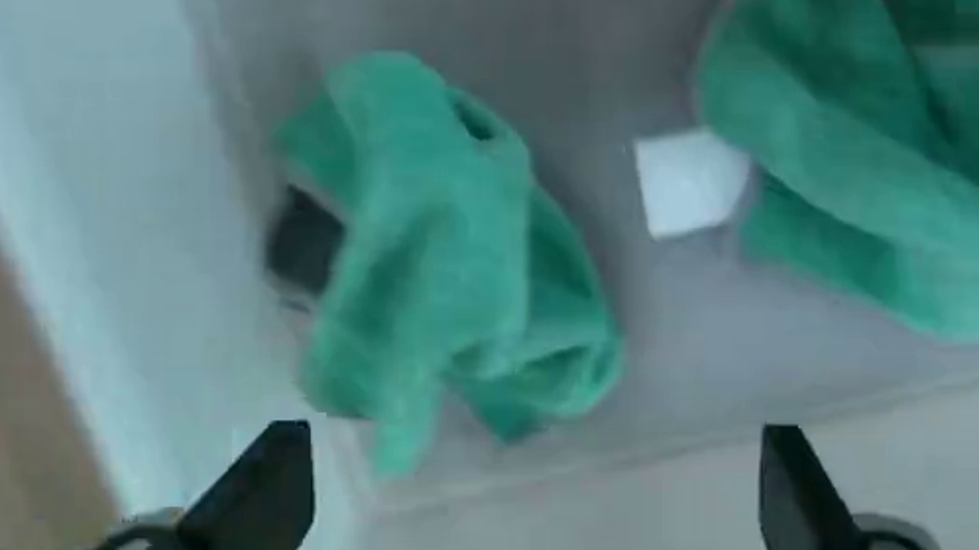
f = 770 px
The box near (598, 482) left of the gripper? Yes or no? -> no
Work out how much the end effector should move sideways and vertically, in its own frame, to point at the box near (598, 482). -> right by 13mm and down by 81mm
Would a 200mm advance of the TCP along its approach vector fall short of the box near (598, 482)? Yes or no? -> no
